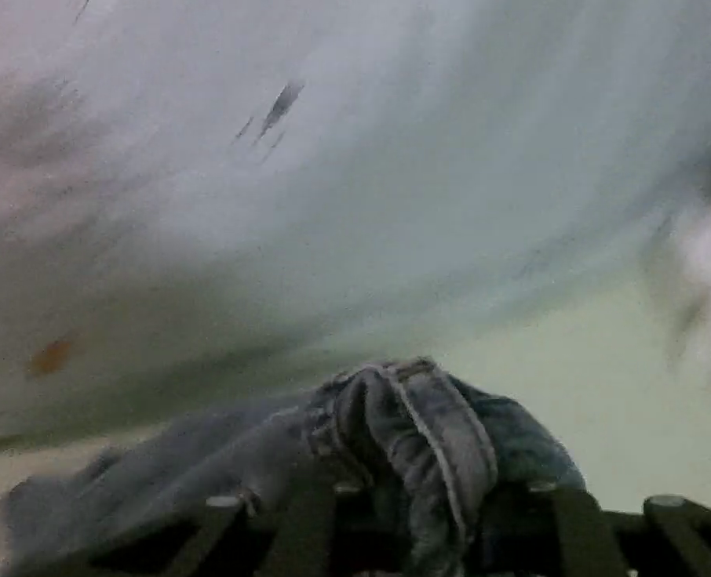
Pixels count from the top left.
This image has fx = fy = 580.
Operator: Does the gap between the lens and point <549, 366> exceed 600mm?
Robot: no
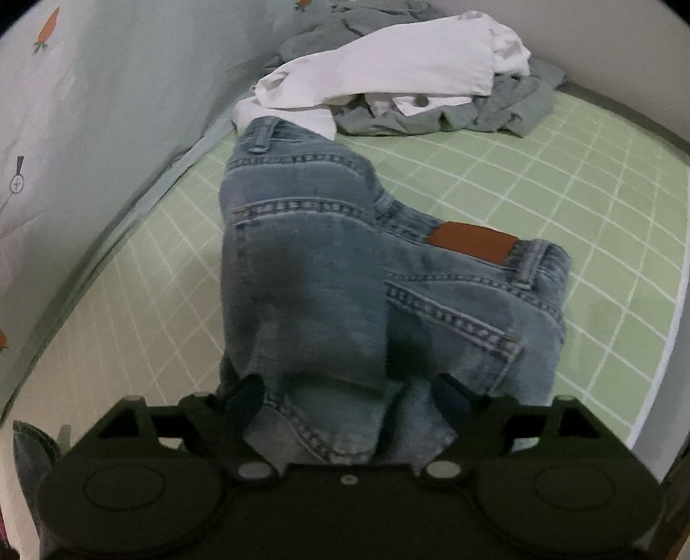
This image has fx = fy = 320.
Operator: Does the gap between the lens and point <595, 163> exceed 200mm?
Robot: yes
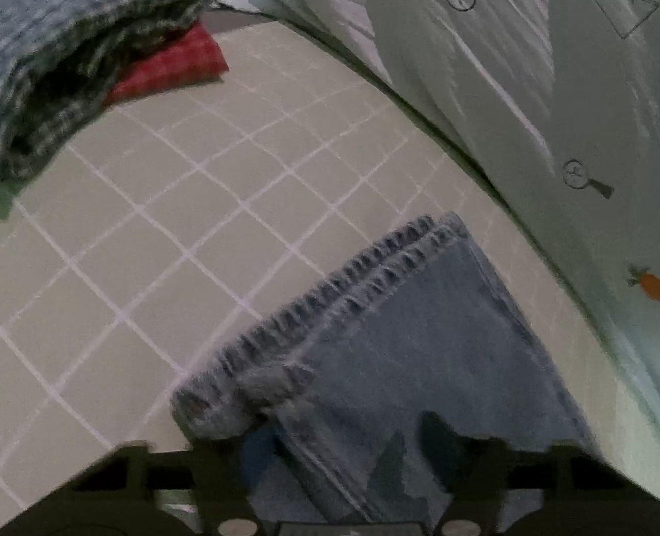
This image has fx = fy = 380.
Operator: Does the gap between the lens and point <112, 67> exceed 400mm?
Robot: no
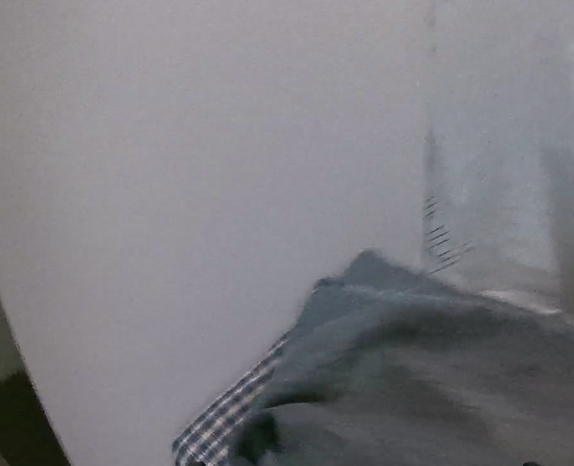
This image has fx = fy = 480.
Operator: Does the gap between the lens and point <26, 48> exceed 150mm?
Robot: yes
